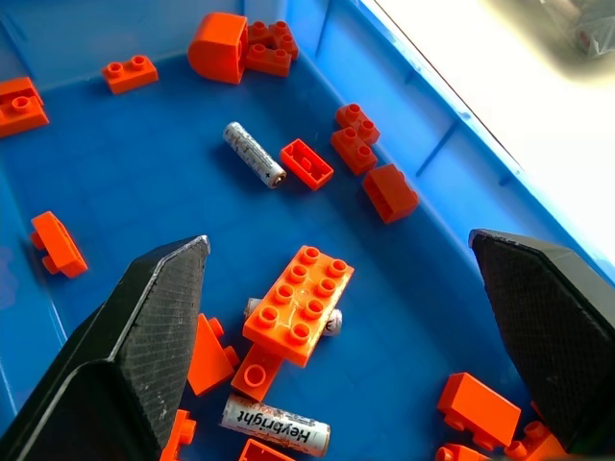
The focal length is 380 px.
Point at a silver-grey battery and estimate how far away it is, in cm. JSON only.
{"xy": [237, 138], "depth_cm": 21.1}
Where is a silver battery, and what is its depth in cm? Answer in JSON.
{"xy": [298, 432], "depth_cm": 14.7}
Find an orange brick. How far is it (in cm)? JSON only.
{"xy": [286, 324], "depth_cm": 15.6}
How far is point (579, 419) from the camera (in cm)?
6.2
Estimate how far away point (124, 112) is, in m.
0.225
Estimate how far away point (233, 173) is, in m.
0.215
